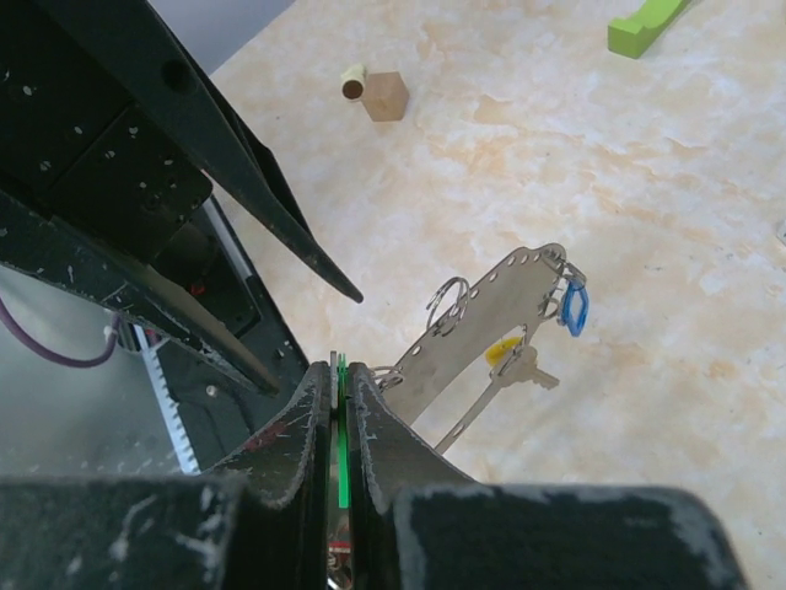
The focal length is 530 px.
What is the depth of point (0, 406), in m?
0.547
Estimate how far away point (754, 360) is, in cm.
29.6
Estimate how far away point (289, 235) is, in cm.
15.3
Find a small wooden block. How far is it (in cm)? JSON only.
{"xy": [387, 95], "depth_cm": 46.1}
